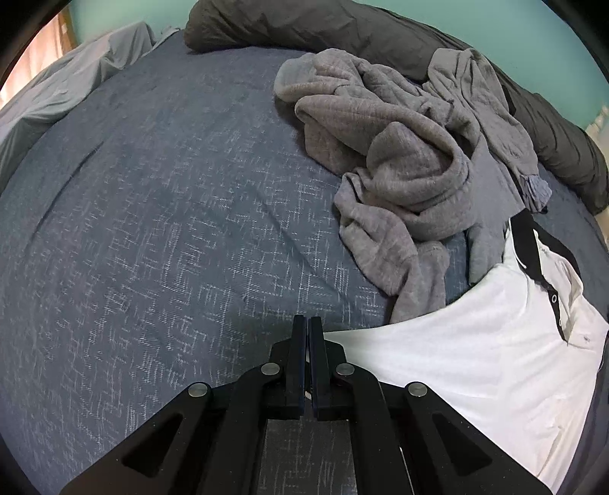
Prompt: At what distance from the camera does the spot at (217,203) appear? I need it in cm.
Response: Approximately 19.1cm

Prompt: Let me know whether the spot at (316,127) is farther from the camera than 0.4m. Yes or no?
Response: No

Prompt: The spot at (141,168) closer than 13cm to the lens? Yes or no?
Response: No

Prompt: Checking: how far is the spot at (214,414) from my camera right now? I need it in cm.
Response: Approximately 6.1cm

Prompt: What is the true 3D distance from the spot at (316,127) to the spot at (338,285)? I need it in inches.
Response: Approximately 6.1in

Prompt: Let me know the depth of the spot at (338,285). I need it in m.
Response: Approximately 0.173m

